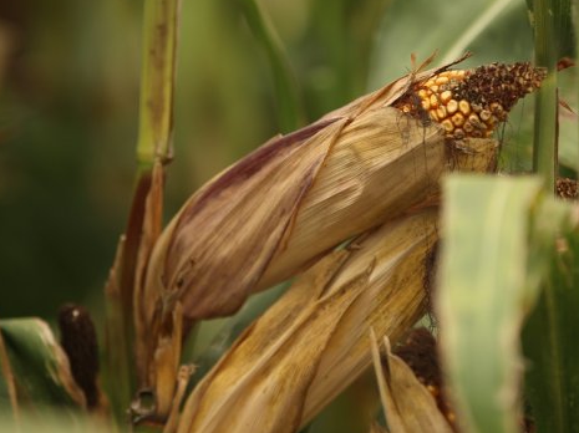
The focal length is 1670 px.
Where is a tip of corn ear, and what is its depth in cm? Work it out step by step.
Pixel: (471, 97)
Endpoints: (400, 110), (543, 79)
Size in pixels = √((543 − 400)² + (110 − 79)²) = 146 px
Actual size ≈ 6.9 cm
Distance from the camera = focal length × actual size ÷ size in pixels = 1670 × 6.9 ÷ 146 = 78.9 cm
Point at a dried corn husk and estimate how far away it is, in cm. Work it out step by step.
Pixel: (318, 192)
Endpoints: (135, 319), (527, 65)
Size in pixels = √((527 − 135)² + (319 − 65)²) = 467 px
Actual size ≈ 22.9 cm
Distance from the camera = focal length × actual size ÷ size in pixels = 1670 × 22.9 ÷ 467 = 81.9 cm
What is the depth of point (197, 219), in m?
0.840
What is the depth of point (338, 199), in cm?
81.2
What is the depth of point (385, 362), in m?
0.812
